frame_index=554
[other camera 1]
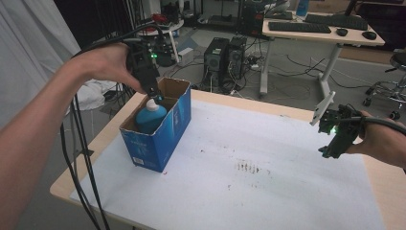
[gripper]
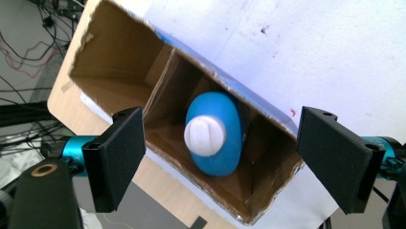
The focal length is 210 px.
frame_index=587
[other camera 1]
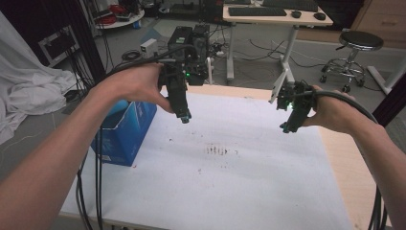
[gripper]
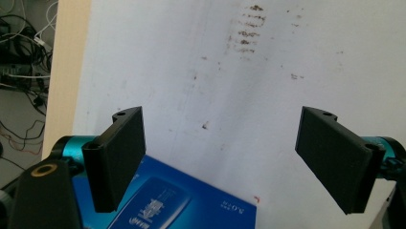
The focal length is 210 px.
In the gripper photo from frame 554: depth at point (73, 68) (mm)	229
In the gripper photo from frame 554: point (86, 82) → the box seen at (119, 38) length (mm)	69
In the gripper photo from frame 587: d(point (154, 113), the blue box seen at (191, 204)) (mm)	154
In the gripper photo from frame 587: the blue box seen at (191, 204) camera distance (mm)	282
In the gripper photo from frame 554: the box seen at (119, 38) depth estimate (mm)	264
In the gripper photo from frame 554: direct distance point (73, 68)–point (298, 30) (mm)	306
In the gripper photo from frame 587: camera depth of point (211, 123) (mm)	318
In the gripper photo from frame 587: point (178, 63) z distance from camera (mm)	317
